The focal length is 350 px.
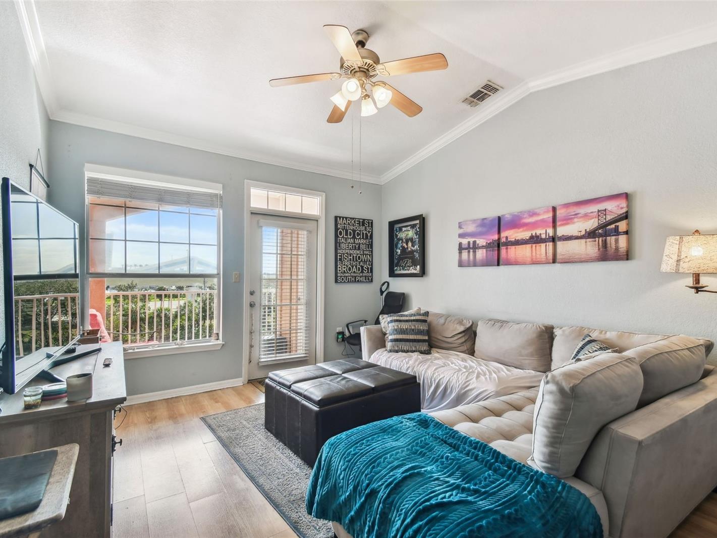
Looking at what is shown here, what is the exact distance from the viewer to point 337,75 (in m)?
2.31

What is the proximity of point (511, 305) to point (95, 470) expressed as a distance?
10.8 feet

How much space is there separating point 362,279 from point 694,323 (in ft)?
11.6

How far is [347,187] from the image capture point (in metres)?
4.94

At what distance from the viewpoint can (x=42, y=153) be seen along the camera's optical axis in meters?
2.83

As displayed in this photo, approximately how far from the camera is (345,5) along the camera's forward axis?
213 centimetres

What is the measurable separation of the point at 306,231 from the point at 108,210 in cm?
209

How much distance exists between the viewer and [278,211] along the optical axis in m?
4.35

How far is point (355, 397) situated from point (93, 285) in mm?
2802

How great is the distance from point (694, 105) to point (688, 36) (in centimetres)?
46

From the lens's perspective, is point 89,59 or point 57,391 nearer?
point 57,391

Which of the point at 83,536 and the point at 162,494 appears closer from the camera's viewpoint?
the point at 83,536

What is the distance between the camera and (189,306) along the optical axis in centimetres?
385

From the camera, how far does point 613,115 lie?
2667 mm

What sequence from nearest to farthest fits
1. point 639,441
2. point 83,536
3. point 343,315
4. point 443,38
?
1. point 639,441
2. point 83,536
3. point 443,38
4. point 343,315

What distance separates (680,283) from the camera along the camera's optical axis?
7.58ft

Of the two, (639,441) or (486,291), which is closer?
(639,441)

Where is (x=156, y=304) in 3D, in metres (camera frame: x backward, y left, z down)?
(-3.68, 2.09, 0.36)

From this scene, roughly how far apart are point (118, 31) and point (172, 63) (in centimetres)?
36

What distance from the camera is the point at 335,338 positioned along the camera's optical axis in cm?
478

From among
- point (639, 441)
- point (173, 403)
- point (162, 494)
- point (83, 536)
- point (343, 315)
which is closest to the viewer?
point (639, 441)

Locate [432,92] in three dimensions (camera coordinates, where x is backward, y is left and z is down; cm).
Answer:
(-312, -67, -161)

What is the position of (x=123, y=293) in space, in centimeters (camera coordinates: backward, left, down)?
(-352, 232, 24)
